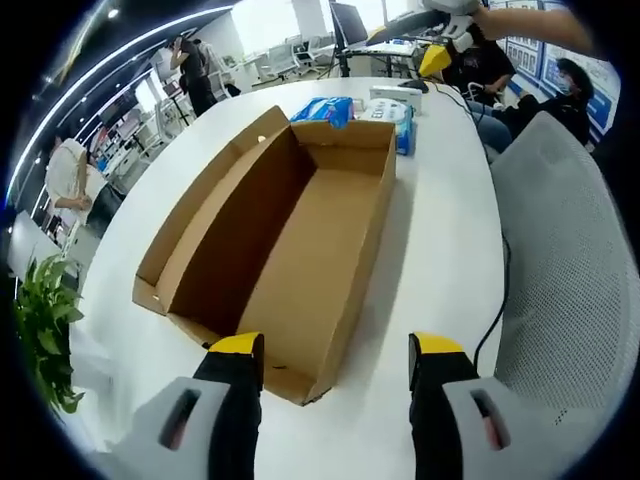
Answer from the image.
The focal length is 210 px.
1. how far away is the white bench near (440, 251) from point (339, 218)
13.4 centimeters
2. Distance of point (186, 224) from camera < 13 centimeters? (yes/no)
No
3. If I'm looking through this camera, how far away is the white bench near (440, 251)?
22.7 centimeters
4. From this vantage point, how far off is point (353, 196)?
28.8 centimeters
